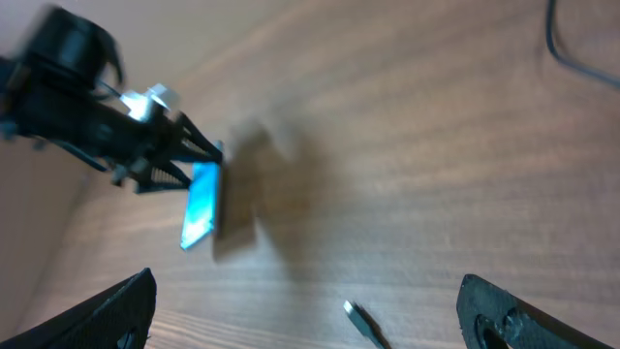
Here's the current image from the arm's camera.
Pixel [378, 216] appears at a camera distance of 28.1 cm.
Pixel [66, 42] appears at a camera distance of 29.7 cm.
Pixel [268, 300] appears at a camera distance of 31.5 cm.
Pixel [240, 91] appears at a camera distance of 53.2 cm.
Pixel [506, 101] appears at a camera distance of 25.6 cm.
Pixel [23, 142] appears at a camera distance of 78.8 cm.
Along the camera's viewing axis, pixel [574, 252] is 19.1 cm out.
